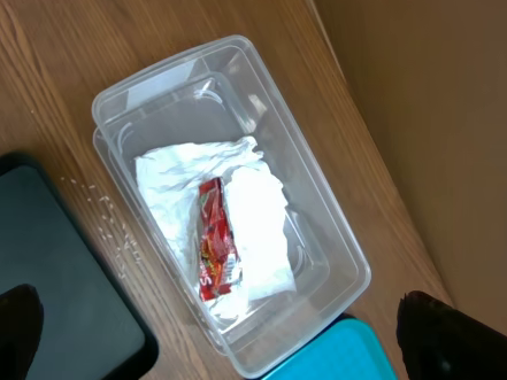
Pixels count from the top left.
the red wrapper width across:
3.8 centimetres
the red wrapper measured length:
12.9 centimetres
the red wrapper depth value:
41.3 centimetres
